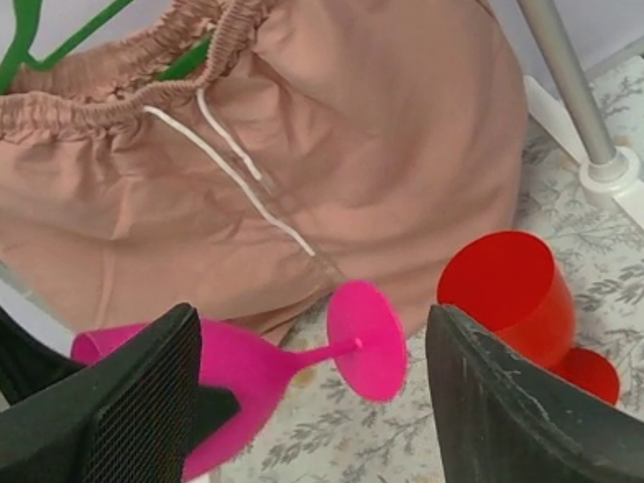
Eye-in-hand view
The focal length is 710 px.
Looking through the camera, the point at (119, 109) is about 50.8 cm away.
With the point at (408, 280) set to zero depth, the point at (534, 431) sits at -60.9 cm.
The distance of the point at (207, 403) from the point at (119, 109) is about 26.9 cm.
